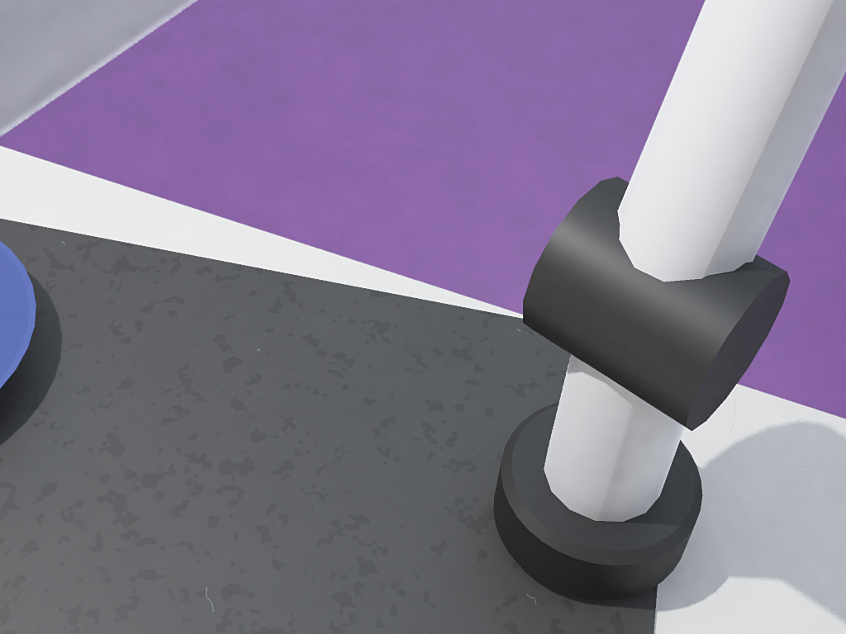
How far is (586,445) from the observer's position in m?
0.50

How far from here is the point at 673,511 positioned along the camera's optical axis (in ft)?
1.75

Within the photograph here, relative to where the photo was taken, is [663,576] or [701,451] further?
[701,451]

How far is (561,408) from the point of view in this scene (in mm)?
509

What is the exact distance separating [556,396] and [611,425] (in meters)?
0.13

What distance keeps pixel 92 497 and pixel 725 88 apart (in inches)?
12.43

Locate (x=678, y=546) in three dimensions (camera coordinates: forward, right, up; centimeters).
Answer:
(52.9, 10.3, -9.2)

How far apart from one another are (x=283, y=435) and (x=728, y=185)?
0.25 meters

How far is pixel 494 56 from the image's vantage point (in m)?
2.08

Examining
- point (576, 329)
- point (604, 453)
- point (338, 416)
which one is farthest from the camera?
point (338, 416)

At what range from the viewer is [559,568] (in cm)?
52.8

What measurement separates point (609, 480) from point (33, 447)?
250mm

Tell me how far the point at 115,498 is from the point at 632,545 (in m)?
0.22

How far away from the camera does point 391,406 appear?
1.978ft

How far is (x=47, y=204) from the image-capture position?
0.68 metres

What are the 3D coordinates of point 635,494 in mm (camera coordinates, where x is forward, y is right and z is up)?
(515, 83, -70)

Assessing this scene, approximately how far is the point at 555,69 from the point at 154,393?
1.57 meters

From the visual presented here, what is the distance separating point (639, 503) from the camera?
1.714ft

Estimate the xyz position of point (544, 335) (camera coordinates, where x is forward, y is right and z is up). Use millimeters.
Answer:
(471, 43, -7)

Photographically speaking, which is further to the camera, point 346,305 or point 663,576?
point 346,305

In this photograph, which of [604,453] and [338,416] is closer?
[604,453]

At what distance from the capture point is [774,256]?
1.82m

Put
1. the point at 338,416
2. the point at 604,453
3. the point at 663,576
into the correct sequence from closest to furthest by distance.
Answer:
the point at 604,453
the point at 663,576
the point at 338,416
